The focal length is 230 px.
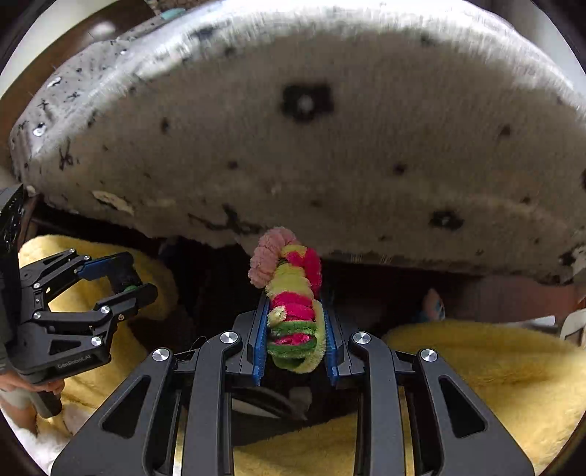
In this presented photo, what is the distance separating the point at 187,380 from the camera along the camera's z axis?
0.063 m

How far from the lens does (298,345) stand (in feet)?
0.287
